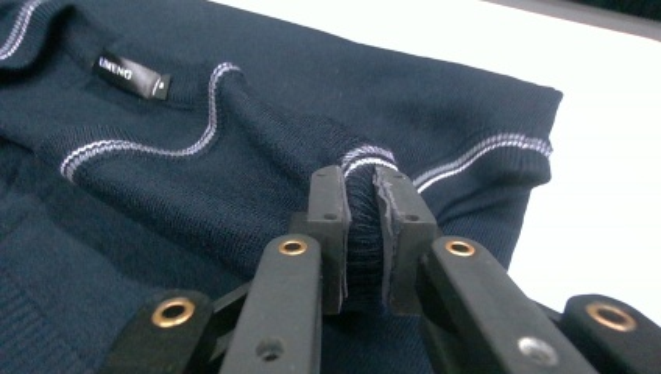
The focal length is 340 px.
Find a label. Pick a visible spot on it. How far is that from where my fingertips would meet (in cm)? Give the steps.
Where the fingertips would meet: pixel (356, 206), depth ≈ 11.2 cm
Label: pixel (131, 77), depth ≈ 20.7 cm
Forward = object depth - fingertip depth = 20.7 - 11.2 = 9.5 cm
Right of the fingertips ≈ -13.1 cm
Down from the fingertips ≈ -7.4 cm
Distance = sqrt(forward^2 + right^2 + down^2) = sqrt(9.5^2 + (-13.1)^2 + (-7.4)^2) = 17.8 cm
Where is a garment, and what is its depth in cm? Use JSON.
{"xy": [155, 184], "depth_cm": 15.7}
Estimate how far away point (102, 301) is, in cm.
13.2
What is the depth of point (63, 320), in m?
0.12
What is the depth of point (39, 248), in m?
0.15
